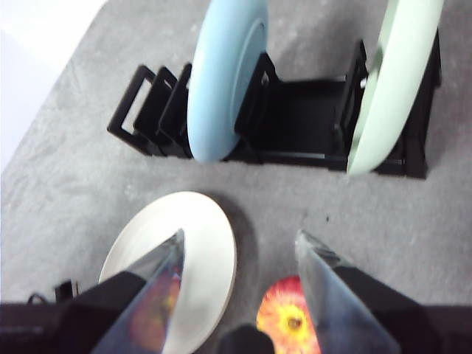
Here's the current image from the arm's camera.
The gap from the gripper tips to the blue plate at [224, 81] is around 7.3 inches.
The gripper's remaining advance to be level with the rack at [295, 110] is 12.0 inches.
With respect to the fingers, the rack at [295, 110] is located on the right.
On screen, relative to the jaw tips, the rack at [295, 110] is higher.
